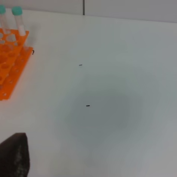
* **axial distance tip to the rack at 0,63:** 35.3cm
